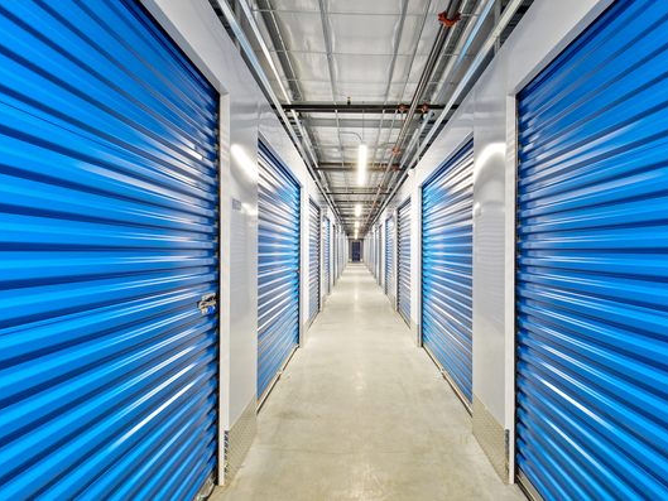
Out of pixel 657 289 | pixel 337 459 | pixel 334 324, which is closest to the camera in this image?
pixel 657 289

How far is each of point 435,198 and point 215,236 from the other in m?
3.37

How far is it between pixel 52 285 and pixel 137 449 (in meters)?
0.91

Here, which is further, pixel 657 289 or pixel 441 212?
pixel 441 212

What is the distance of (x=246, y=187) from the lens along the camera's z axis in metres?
2.53

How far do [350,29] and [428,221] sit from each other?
2.96 meters

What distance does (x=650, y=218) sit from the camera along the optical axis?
116 centimetres

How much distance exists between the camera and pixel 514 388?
2136mm

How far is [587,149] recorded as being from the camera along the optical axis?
149cm

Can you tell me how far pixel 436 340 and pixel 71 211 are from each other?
438cm

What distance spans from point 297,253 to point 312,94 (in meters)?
2.46

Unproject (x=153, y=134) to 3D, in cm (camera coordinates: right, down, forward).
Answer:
(-93, -60, 159)

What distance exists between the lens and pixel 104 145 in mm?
1289

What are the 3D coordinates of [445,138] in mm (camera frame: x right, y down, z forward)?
(1397, -1403, 3657)

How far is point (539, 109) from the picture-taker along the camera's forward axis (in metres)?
1.91

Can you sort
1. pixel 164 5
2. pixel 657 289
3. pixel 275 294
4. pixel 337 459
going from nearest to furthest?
pixel 657 289 → pixel 164 5 → pixel 337 459 → pixel 275 294

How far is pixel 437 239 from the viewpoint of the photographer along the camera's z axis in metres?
4.35

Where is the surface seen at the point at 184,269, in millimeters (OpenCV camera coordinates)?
(-901, 115, 1859)

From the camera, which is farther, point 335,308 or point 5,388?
point 335,308

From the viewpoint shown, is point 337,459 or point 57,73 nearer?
point 57,73

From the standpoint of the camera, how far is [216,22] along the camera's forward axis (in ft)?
6.57

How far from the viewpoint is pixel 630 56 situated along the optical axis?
4.13 feet

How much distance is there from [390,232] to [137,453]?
349 inches
